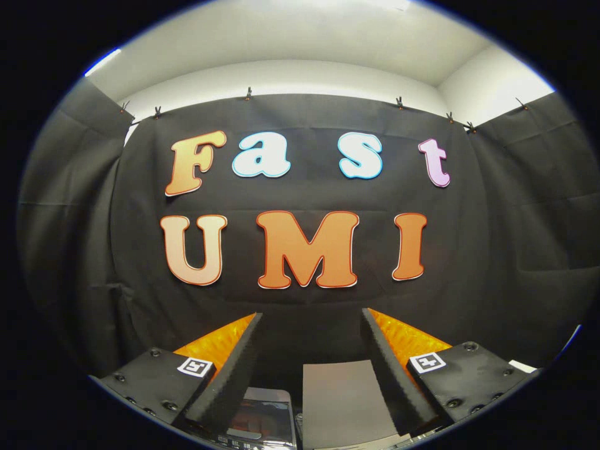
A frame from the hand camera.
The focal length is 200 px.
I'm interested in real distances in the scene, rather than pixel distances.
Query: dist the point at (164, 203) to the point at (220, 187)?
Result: 28.7 centimetres
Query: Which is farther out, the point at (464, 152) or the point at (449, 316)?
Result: The point at (464, 152)
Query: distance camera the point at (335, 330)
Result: 69.4 centimetres
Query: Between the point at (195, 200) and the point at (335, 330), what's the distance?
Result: 82.2 centimetres
